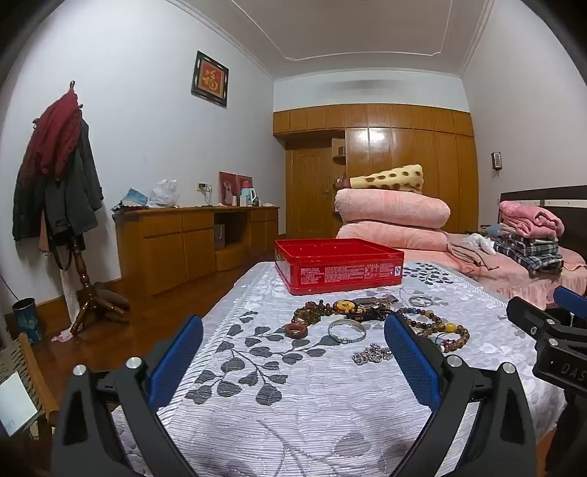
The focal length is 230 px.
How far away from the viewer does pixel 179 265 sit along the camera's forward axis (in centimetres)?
158.5

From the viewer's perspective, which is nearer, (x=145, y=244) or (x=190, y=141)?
(x=145, y=244)

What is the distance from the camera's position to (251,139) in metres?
3.12

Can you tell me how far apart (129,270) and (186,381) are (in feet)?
5.58

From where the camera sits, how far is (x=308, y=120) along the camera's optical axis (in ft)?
11.23

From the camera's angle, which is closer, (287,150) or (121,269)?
(121,269)

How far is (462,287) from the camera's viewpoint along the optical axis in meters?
0.39

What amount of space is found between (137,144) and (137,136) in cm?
7.7

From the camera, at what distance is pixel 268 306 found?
34.6cm

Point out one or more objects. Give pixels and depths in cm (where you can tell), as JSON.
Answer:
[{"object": "coat rack", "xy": [55, 175]}, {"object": "bench", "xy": [312, 404], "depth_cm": 14.9}, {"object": "wooden wardrobe", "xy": [404, 160]}]

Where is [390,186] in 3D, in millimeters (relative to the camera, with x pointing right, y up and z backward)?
(534, 347, -1122)

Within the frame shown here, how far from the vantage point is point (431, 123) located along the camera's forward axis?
2716 millimetres

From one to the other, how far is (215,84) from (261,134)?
1277mm

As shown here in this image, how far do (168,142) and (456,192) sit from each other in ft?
12.92

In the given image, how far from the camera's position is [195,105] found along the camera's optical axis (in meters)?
1.97

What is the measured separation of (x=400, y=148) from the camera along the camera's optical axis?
3.00 m

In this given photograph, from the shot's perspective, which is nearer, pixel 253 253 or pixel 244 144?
pixel 253 253

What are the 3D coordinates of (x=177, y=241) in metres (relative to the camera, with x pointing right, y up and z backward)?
(-0.882, 0.063, -1.550)
